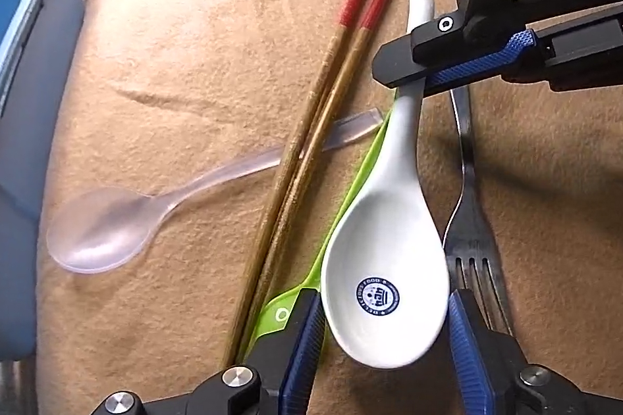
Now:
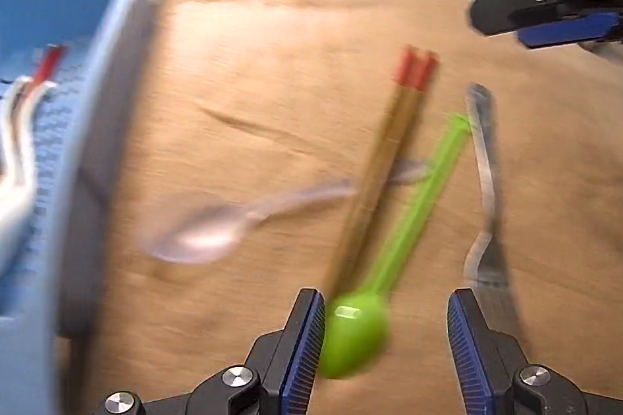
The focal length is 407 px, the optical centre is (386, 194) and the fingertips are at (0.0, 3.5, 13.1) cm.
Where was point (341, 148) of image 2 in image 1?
[273, 110]
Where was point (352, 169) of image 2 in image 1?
[285, 134]
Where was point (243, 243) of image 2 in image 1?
[158, 241]
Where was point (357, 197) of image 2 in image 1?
[290, 168]
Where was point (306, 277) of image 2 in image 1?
[232, 275]
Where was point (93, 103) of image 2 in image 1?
out of view
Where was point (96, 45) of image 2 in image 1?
[4, 46]
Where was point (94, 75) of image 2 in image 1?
out of view
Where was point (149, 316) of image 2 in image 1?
[70, 335]
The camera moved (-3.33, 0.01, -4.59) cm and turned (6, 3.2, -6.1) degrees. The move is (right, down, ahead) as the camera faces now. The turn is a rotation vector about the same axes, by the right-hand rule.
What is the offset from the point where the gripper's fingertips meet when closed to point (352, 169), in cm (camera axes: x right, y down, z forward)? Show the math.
Match in image 1: (285, 134)
Lens distortion: small
Without the rotation = (285, 134) rotated by (-6, -3.2, 6.1) degrees = (267, 165)
Disparity in x = 267 - 352 = -85 px
Pixels from centre = 267 - 386 = -119 px
Depth = (focal length * move right - pixels from centre * move ahead) / disparity = (407 * (-3.33) - (-119) * (-4.59)) / (-85) = (-1355.31 - 546.21) / (-85) = -1901.52 / (-85) = 22.4 cm
Right of the camera = (x - centre x) * depth / focal length = (352 - 386) * 22.4 / 407 = -1.9 cm
Down from the camera = (y - centre y) * depth / focal length = (169 - 194) * 22.4 / 407 = -1.4 cm
Offset = (right, down, depth) - fingertips = (-1.9, -1.4, 22.4) - (0.0, 3.5, 13.1) = (-1.9, -4.9, 9.3) cm
Is that point where the fingertips would close? no
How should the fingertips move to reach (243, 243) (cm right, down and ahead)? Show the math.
Match in image 1: (158, 241)
Lens distortion: too large to triangulate
Estimated depth: about 18.0 cm
Right of the camera: about -6.7 cm
Down from the camera: about 2.3 cm
Offset = (right, down, depth) - fingertips = (-6.7, 2.3, 18.0) - (0.0, 3.5, 13.1) = (-6.7, -1.2, 4.9) cm
Is that point where the fingertips would close? no
